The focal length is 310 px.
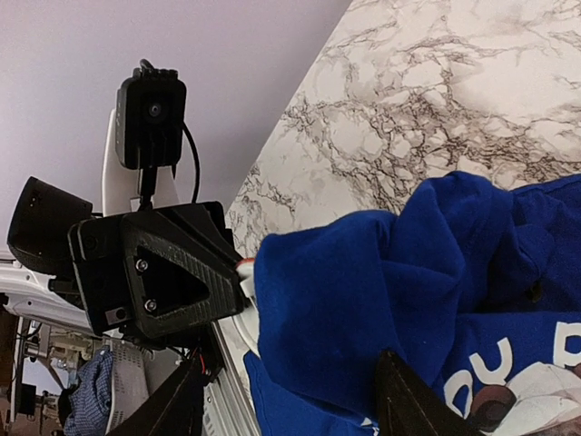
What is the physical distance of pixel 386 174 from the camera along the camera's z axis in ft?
1.044

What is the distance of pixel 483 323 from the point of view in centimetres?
13.4

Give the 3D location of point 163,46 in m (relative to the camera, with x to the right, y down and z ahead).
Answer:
(-0.214, -0.304, 0.480)

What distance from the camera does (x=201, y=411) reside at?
3.43 inches

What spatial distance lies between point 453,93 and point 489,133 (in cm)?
6.9

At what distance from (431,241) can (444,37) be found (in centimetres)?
31.3

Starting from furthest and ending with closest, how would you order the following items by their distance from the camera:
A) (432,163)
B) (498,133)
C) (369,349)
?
(432,163) → (498,133) → (369,349)

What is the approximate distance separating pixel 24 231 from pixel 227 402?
364 mm

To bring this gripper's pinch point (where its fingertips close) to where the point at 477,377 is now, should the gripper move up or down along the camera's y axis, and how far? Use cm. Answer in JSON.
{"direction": "down", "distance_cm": 3.0}

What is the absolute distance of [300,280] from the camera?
0.318ft

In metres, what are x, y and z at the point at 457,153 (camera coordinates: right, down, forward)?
(0.161, -0.057, 0.254)

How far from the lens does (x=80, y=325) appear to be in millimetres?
406

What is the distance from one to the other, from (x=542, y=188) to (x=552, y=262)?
0.058 metres

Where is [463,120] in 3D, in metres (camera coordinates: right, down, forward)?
(0.173, -0.091, 0.257)

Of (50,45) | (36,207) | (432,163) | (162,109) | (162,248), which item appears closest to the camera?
(162,248)

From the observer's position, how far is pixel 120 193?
0.168 m

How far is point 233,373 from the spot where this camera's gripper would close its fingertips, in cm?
36.9

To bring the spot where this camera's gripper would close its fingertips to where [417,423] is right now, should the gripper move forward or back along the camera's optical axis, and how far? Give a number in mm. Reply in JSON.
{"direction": "back", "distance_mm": 33}

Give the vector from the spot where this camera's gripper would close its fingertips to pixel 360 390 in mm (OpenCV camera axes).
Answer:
(25, 7, -1)

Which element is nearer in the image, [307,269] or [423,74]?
[307,269]

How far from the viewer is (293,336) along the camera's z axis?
0.093m

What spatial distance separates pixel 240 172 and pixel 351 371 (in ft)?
1.928

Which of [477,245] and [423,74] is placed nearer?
[477,245]

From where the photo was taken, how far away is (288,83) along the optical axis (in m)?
0.607

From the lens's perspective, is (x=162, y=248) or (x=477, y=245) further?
(x=477, y=245)

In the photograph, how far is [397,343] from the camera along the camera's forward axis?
3.74 inches

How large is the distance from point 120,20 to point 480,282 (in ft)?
2.020
